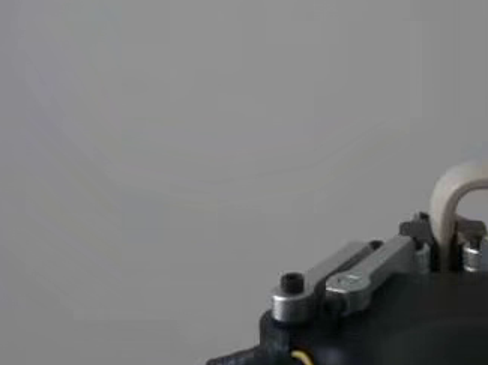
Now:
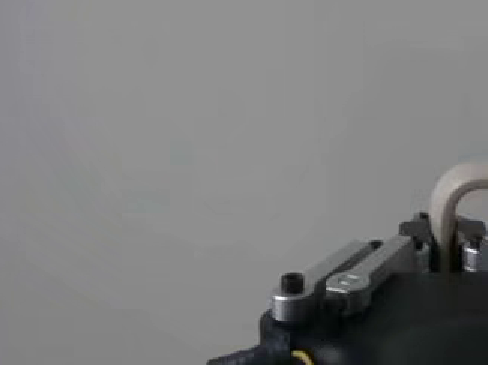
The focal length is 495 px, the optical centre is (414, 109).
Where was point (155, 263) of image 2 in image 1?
[157, 15]
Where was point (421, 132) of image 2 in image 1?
out of view
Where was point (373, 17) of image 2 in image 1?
out of view
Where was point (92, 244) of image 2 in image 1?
[96, 7]
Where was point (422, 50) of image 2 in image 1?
out of view
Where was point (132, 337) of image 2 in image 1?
[156, 96]
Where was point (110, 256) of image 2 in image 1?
[115, 17]
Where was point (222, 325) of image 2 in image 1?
[234, 67]
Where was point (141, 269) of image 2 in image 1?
[147, 24]
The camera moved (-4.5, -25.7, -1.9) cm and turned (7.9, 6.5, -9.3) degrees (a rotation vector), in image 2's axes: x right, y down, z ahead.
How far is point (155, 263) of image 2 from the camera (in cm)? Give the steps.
Same point in image 1: (157, 15)
Lens distortion: small
With the camera's turn undone = (157, 15) rotated by (-7.9, -6.5, 9.3) degrees = (103, 34)
Parallax in y = 34 - 263 = -229 px
Pixels from centre = 34 - 109 = -75 px
Depth = (focal length * move down - pixels from centre * move ahead) / parallax = (495 * (-25.7) - (-75) * (-1.9)) / (-229) = (-12721.5 - 142.5) / (-229) = -12864 / (-229) = 56.2 cm
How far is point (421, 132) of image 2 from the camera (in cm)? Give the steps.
Same point in image 1: out of view, so can't triangulate
Estimated depth ~ 51.1 cm
